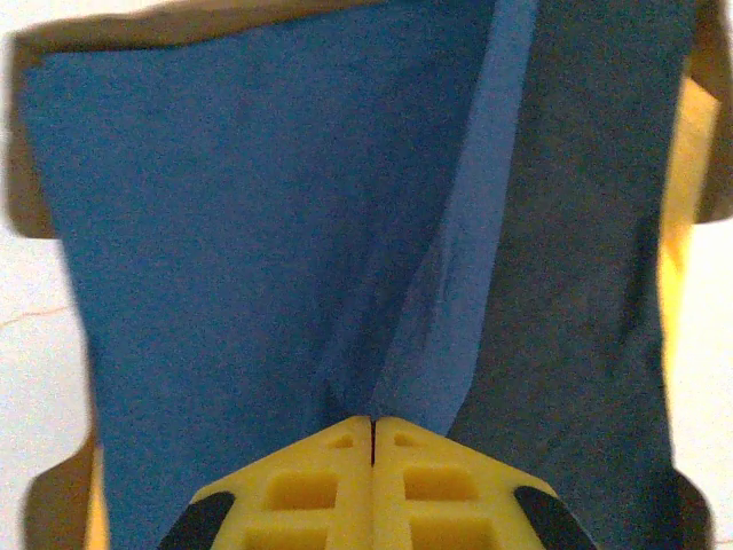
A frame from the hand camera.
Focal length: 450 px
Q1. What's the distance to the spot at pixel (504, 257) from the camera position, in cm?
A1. 14.4 centimeters.

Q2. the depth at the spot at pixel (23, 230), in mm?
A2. 144 millimeters.

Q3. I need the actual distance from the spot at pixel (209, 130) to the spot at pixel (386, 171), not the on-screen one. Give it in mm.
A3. 60 millimeters.

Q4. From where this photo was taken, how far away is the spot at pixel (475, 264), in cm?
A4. 14.1 centimeters.

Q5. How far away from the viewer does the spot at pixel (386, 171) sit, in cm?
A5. 14.9 centimeters.

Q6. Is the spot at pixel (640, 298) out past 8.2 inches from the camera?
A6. No.

